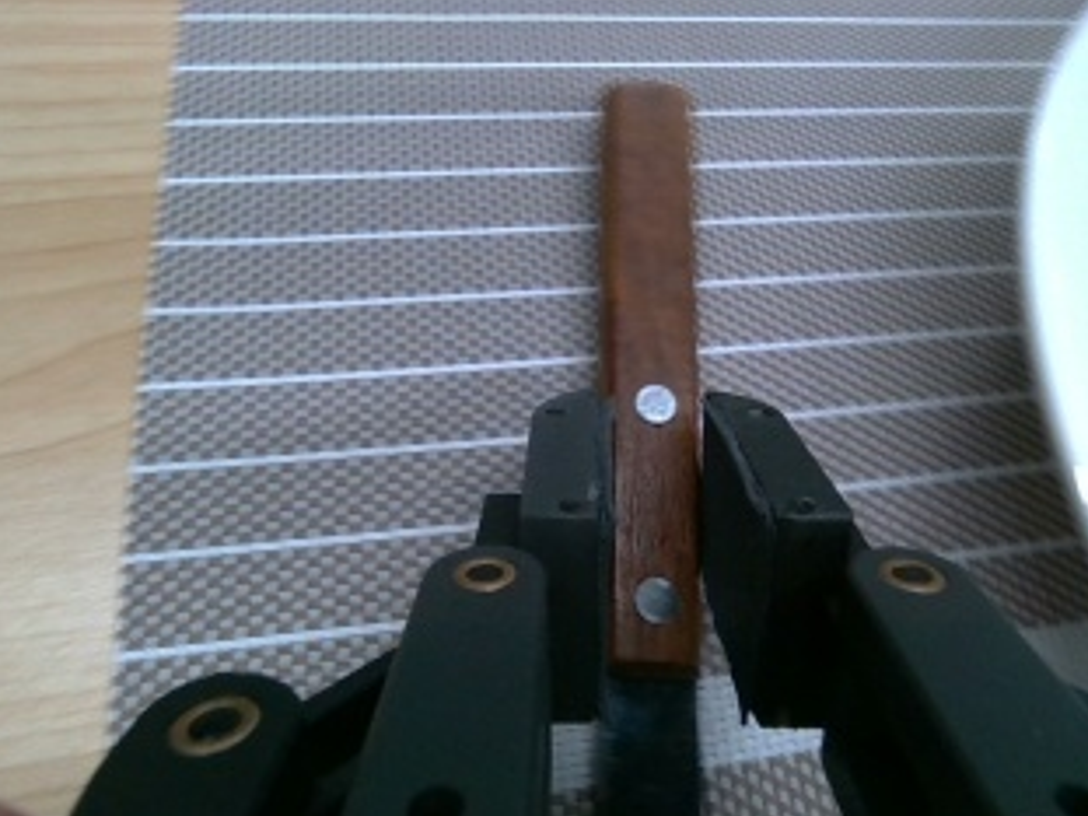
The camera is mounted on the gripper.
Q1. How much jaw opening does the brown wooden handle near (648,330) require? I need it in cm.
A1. ~1.2 cm

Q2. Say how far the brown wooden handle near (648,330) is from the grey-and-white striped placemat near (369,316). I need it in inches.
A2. ~1.9 in

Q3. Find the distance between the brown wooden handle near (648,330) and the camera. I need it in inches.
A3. ~4.0 in

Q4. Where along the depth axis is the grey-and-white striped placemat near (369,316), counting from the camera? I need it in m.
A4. ~0.122 m

